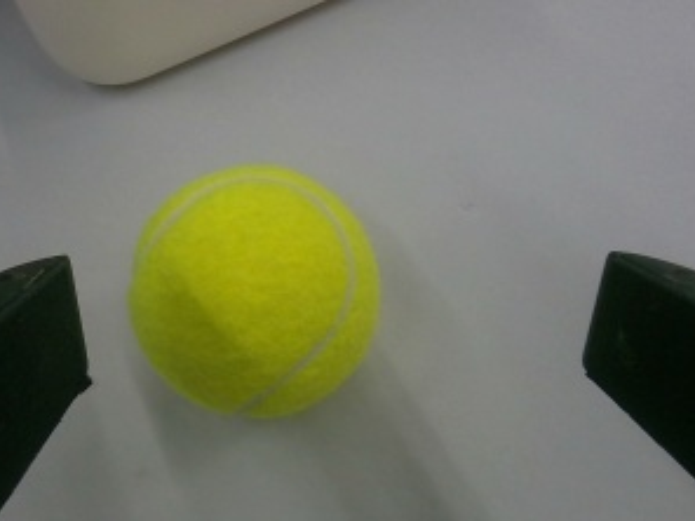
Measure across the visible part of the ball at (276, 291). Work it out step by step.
Real span ≈ 6.1 cm
Edges: (130, 291), (379, 291)
Span in the image = 379 − 130 = 249 px
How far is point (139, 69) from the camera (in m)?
0.221
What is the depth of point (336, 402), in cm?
15.9
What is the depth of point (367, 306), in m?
0.127
